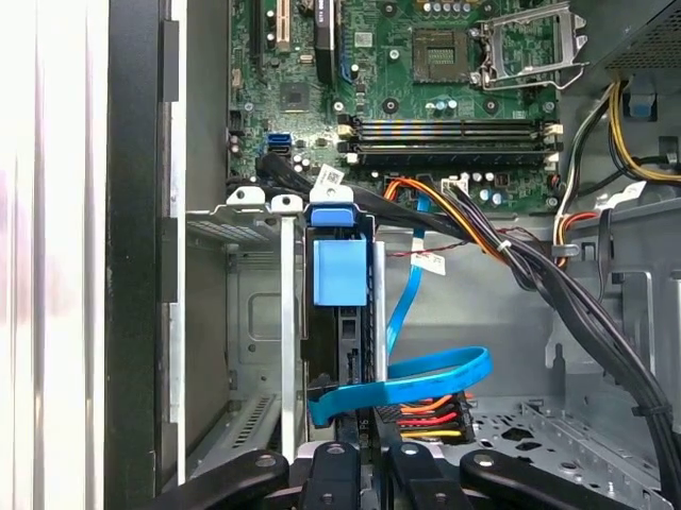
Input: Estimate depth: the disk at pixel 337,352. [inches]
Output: approx. 6.8 inches
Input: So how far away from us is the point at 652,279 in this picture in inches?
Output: approx. 8.7 inches
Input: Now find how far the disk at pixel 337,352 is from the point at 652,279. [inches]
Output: approx. 6.9 inches
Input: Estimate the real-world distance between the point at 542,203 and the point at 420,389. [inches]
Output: approx. 8.0 inches
